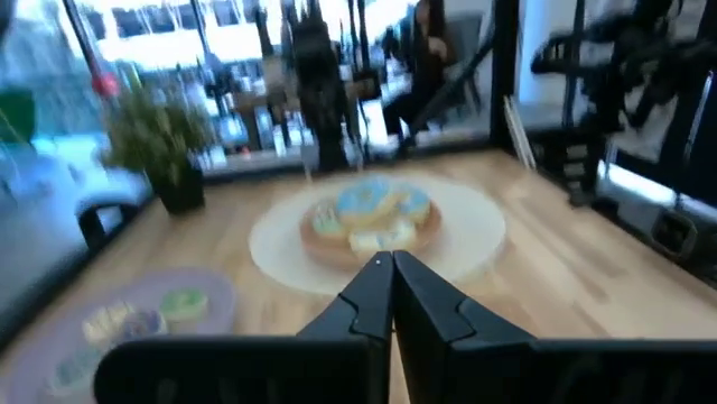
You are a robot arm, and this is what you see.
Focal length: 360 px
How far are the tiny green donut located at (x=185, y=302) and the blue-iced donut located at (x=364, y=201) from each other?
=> 228 mm
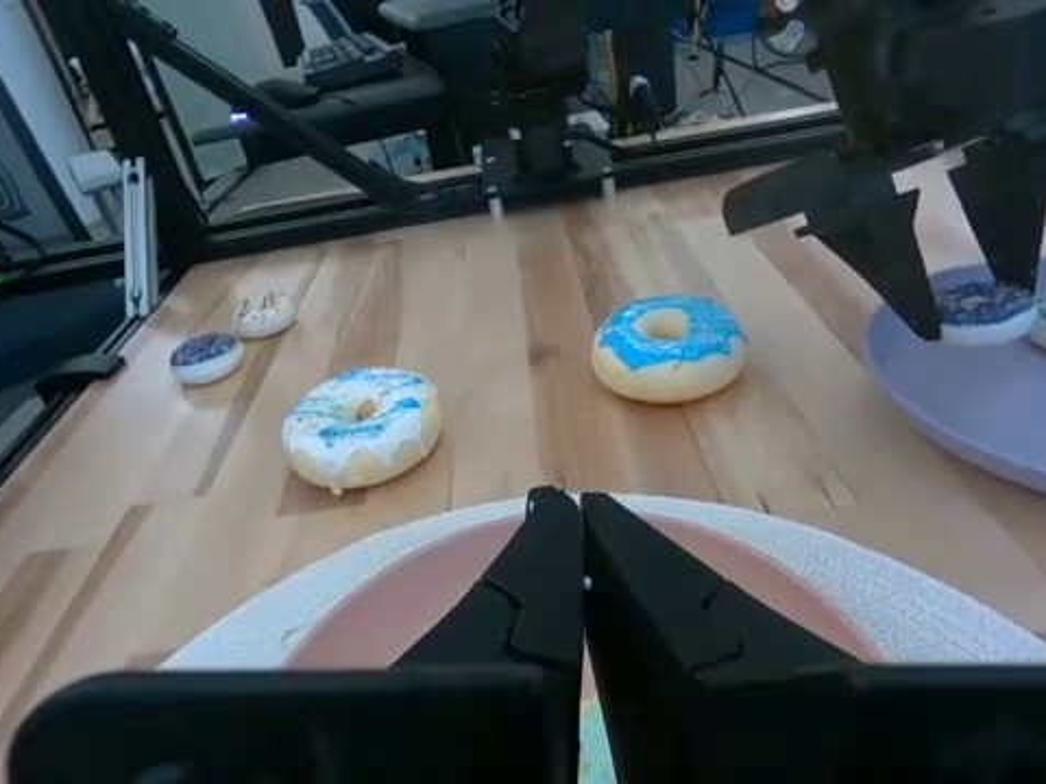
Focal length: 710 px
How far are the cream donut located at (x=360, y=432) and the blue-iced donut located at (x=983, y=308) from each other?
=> 307 mm
